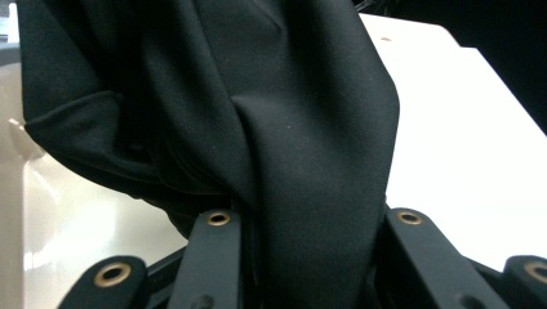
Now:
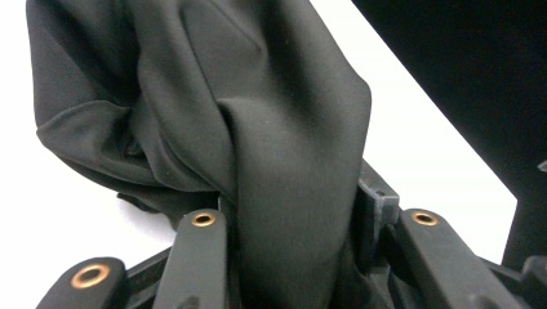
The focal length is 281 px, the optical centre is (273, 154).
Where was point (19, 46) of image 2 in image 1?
hidden
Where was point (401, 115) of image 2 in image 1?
out of view
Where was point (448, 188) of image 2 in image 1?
out of view
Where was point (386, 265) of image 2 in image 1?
on the gripper
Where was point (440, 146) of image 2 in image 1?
out of view
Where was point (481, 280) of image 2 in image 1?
on the gripper
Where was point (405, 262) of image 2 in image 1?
on the gripper
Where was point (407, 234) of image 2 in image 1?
on the gripper
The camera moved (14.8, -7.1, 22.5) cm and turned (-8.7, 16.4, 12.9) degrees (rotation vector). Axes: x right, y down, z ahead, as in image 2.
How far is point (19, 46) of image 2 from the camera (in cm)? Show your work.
Same point in image 1: hidden, so can't triangulate
Estimated depth ≈ 16.8 cm
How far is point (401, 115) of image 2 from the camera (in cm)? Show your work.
Same point in image 1: out of view, so can't triangulate
Estimated depth ≈ 34.9 cm
